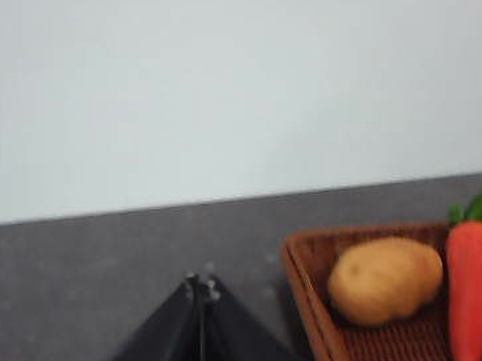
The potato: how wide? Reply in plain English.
The potato measures 6.2 cm across.
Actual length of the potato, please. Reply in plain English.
The real-world length of the potato comes to approximately 8.9 cm.
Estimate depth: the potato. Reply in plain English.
The potato appears at a camera distance of 43.9 cm.
